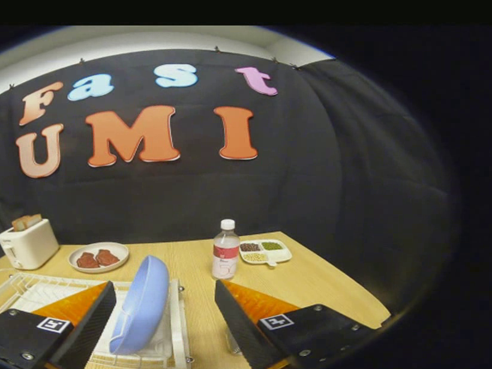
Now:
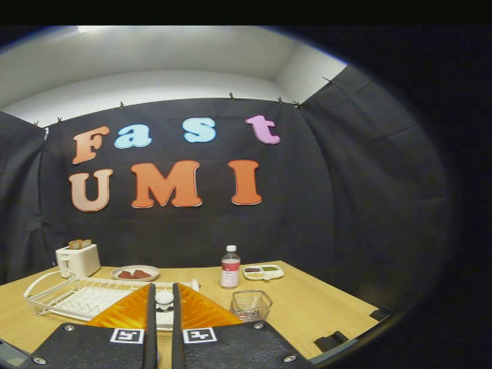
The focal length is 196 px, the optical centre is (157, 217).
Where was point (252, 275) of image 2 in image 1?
[252, 257]
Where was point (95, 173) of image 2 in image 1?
[44, 131]
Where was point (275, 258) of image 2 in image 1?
[274, 228]
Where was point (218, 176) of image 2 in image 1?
[201, 123]
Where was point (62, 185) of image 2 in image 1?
[9, 152]
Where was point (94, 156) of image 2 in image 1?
[43, 113]
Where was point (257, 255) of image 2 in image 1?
[253, 225]
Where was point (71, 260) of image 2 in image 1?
[15, 247]
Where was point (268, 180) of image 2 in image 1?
[264, 135]
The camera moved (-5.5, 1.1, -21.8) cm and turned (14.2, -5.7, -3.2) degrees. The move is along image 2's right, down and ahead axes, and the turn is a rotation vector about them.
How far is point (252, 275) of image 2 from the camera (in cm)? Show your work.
In image 1: (252, 257)
Lens distortion: too large to triangulate
Depth by eye: about 65.7 cm
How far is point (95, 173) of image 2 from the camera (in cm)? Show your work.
In image 1: (44, 131)
Lens distortion: too large to triangulate
Depth by eye: about 101.6 cm
